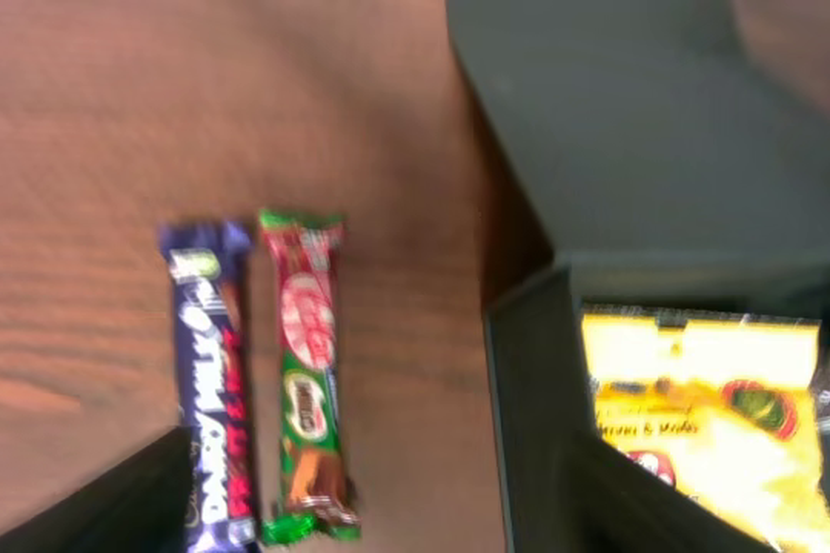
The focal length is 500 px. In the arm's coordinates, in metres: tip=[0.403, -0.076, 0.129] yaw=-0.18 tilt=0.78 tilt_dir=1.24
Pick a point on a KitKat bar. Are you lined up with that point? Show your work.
KitKat bar: at (302, 237)
Going straight down, the gripper lands at: (333, 445)
Error right in the image ≈ -0.018 m
Error up in the image ≈ 0.091 m
Image right, in the arm's axes = (cos(yaw), sin(yaw)) = (cos(-0.18), sin(-0.18)) = (0.984, -0.179)
Image up, in the arm's axes = (-sin(yaw), cos(yaw)) = (0.179, 0.984)
Move = error right * image right + error up * image up = -0.018 * (0.984, -0.179) + 0.091 * (0.179, 0.984) = (-0.001, 0.093) m
Goal = tip + move = (0.403, -0.076) + (-0.001, 0.093) = (0.402, 0.017) m
Length of the move = sqrt((-0.001)^2 + 0.093^2) = 0.093 m
Lined up (within 0.02 m)? 0.093 >= 0.02, so no
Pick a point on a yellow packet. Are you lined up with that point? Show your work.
Yellow packet: at (704, 406)
Going straight down, the gripper lands at: (333, 445)
Error right in the image ≈ 0.144 m
Error up in the image ≈ 0.016 m
Image right, in the arm's axes = (cos(yaw), sin(yaw)) = (cos(-0.18), sin(-0.18)) = (0.984, -0.179)
Image up, in the arm's axes = (-sin(yaw), cos(yaw)) = (0.179, 0.984)
Move = error right * image right + error up * image up = 0.144 * (0.984, -0.179) + 0.016 * (0.179, 0.984) = (0.145, -0.010) m
Goal = tip + move = (0.403, -0.076) + (0.145, -0.010) = (0.548, -0.086) m
Length of the move = sqrt(0.145^2 + (-0.010)^2) = 0.145 m
Lined up (within 0.02 m)? 0.145 >= 0.02, so no
